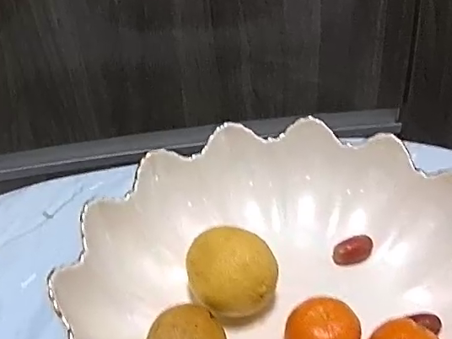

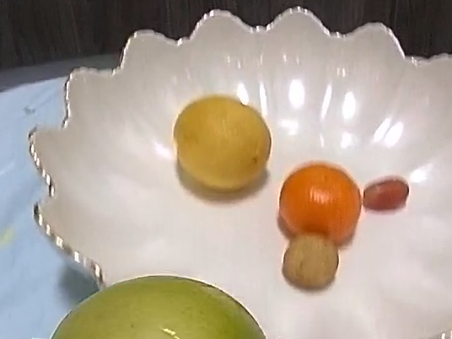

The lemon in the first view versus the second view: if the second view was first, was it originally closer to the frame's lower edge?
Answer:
No
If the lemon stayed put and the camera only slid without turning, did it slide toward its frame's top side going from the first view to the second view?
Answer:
No
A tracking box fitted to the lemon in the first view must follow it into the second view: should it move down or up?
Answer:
Up
